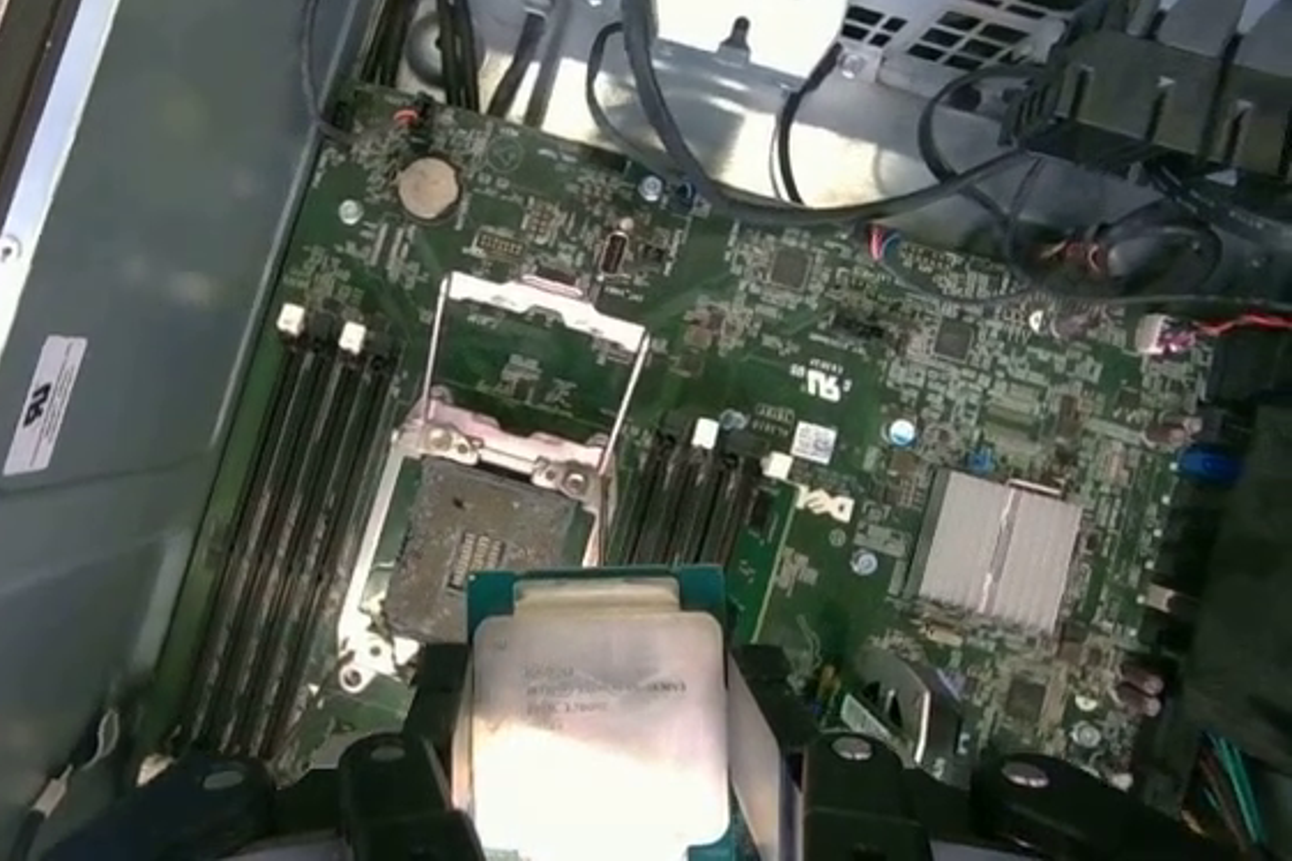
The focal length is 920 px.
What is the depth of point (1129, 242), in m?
0.298
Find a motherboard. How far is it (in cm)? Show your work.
Location: (526, 364)
Endpoints: (239, 408), (1137, 668)
Apparent size = √((1137 - 239)² + (668 - 408)²) = 935 px
True size ≈ 30.5 cm
Depth = focal length × true size / apparent size = 920 × 30.5 / 935 = 30.0 cm
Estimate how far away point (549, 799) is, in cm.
15.0
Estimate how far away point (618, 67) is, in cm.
32.4
